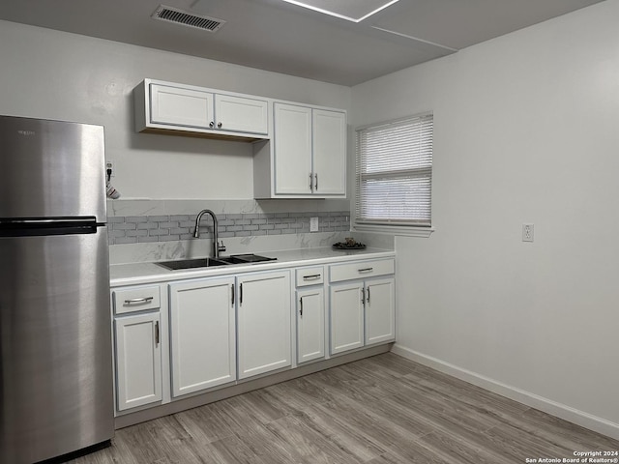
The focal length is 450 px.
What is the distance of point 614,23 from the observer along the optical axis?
245 centimetres

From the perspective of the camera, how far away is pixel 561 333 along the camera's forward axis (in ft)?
9.04

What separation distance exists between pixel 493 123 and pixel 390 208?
3.80ft

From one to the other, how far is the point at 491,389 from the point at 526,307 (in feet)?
2.16

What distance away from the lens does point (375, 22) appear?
2.75m

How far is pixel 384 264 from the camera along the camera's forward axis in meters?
3.79

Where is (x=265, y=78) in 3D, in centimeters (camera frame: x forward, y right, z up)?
(375, -37, 129)

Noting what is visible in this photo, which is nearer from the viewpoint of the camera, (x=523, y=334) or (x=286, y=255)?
(x=523, y=334)

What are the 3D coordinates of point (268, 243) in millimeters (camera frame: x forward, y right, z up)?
(3816, -352, -95)

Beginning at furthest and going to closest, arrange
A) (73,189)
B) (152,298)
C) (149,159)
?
(149,159), (152,298), (73,189)

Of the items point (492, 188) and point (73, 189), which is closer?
point (73, 189)

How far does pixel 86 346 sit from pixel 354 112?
3080mm

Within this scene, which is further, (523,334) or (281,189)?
(281,189)

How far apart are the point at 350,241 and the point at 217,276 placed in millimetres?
1508

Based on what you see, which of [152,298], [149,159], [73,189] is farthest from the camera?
[149,159]

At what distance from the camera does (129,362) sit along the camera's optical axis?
2588 mm

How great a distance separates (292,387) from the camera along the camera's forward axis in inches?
127

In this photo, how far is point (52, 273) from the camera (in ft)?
7.15

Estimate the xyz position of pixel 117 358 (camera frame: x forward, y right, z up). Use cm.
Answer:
(254, -109, -72)

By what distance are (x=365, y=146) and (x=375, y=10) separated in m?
1.70

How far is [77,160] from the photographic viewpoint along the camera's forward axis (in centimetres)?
222

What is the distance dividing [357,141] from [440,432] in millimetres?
2651

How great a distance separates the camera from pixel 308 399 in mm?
3020
